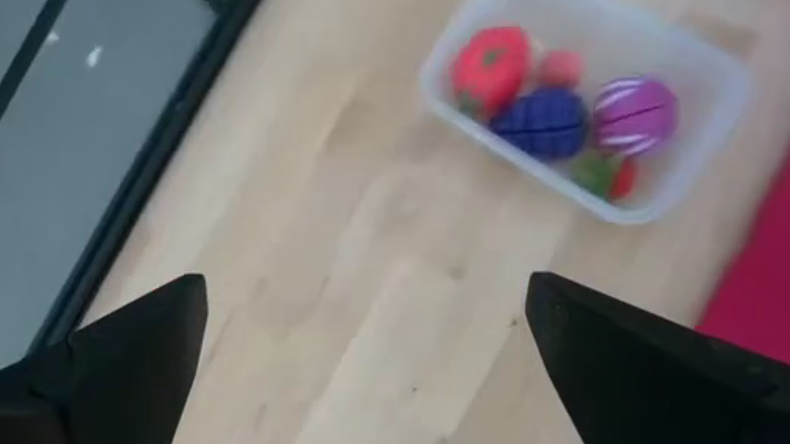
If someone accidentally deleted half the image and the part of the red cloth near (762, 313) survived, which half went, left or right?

Left.

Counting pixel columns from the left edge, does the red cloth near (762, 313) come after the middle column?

Yes.

